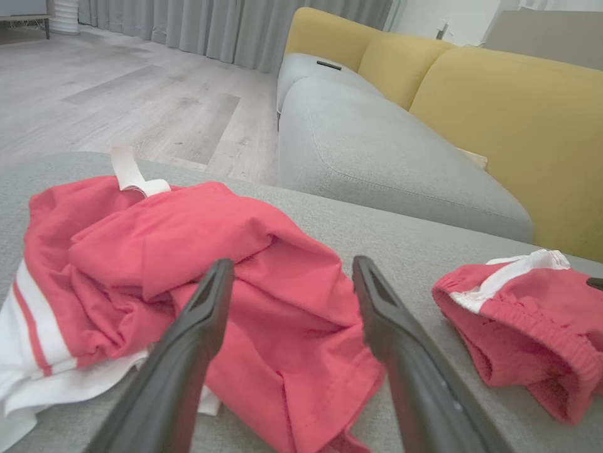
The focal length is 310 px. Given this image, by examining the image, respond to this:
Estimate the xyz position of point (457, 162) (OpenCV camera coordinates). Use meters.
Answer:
(0.417, -0.172, 0.839)

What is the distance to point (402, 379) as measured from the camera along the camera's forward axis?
0.218ft

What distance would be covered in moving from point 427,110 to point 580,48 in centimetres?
54.9

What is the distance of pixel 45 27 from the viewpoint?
84.80 inches

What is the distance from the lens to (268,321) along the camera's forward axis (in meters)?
0.16

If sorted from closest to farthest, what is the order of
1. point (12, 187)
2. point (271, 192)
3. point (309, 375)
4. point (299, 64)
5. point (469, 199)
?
point (309, 375), point (12, 187), point (271, 192), point (469, 199), point (299, 64)

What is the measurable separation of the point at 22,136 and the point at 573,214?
64.51 inches

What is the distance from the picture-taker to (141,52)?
2634 millimetres

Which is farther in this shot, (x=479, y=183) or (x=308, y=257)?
(x=479, y=183)

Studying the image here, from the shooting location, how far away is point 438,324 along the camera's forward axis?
24.3 cm

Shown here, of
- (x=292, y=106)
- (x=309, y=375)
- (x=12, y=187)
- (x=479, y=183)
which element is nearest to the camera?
(x=309, y=375)

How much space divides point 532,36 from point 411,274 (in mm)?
1611

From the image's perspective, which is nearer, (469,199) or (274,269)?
(274,269)

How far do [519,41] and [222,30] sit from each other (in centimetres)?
280.3

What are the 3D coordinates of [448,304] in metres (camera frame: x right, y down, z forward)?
(0.109, 0.057, 0.226)

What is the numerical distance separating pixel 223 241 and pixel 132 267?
1.98 inches

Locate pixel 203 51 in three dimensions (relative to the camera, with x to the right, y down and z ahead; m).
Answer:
(-1.038, -1.854, 3.274)

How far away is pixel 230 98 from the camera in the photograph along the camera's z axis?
84.54 inches

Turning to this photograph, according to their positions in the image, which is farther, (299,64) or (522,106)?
(299,64)

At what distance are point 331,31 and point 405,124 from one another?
6.319 feet

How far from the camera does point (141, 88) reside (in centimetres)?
179.2

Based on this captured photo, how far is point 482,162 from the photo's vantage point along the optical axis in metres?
0.99

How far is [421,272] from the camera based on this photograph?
299 mm
